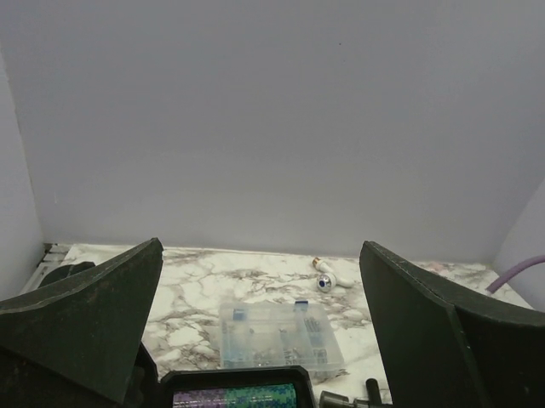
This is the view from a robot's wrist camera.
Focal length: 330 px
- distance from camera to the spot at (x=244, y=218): 77.9 cm
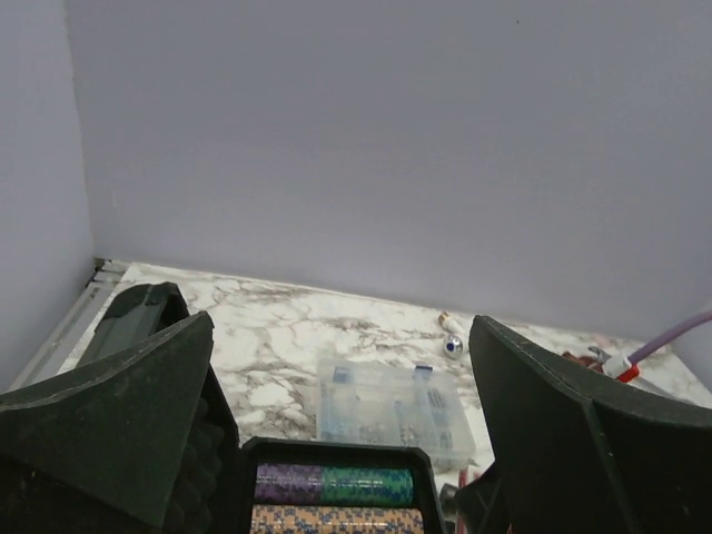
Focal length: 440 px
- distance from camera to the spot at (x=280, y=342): 67.6 cm
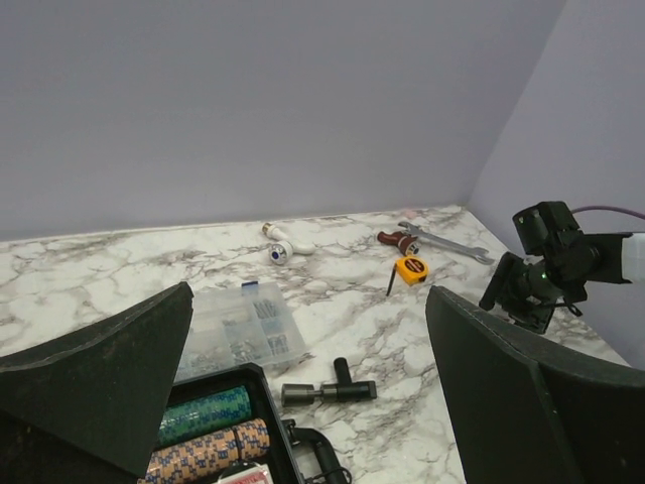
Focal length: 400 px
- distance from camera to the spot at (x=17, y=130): 54.6 cm
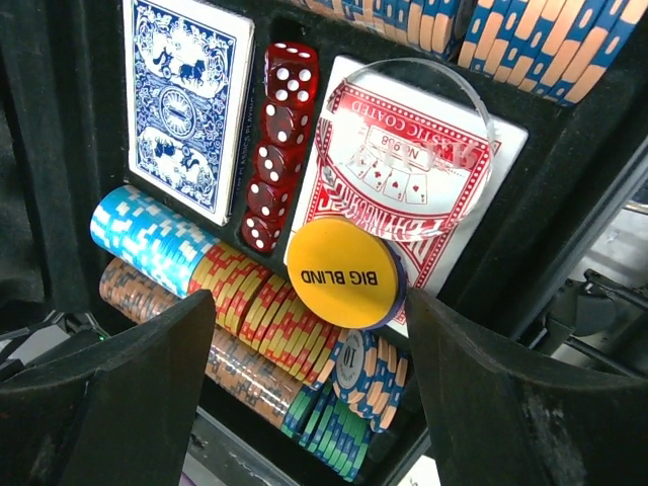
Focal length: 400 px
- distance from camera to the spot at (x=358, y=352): 17.6 cm
